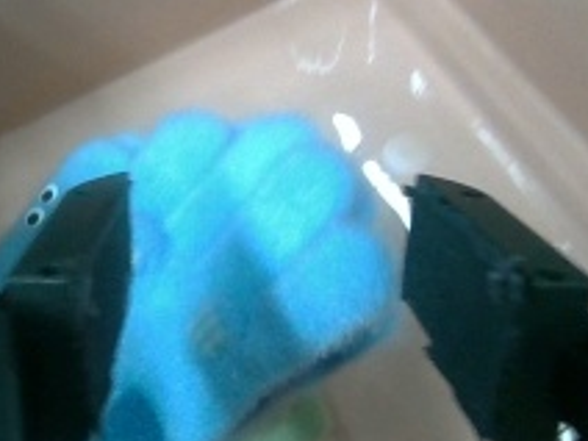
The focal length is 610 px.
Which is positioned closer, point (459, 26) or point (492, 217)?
point (492, 217)

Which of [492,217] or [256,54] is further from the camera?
[256,54]

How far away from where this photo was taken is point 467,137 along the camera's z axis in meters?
0.22

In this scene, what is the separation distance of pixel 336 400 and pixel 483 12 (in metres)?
0.14

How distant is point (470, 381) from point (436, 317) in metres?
0.01

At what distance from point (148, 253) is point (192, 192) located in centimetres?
1.8

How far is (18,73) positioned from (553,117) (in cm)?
18.7

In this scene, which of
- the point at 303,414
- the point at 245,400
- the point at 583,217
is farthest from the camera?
the point at 583,217

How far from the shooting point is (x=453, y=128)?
0.712ft

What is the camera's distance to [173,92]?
0.745 ft

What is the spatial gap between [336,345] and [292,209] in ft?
0.10

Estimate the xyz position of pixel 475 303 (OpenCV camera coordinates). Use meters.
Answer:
(0.024, 0.011, 0.086)

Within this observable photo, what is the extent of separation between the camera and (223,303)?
0.13 meters

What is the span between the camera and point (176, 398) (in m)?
0.12

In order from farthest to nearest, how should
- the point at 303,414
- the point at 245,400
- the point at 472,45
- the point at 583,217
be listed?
the point at 472,45 > the point at 583,217 > the point at 303,414 > the point at 245,400

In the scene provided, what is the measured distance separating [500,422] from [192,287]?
7.3 cm

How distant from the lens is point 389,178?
211 mm

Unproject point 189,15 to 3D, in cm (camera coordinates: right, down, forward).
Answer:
(-4.0, -7.8, 22.2)

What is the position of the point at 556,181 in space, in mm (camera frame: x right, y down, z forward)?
(84, -13, 208)

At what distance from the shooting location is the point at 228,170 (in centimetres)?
14.4

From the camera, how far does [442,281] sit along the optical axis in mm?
95

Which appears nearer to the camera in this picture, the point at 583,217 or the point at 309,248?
the point at 309,248

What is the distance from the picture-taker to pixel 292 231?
0.14 meters
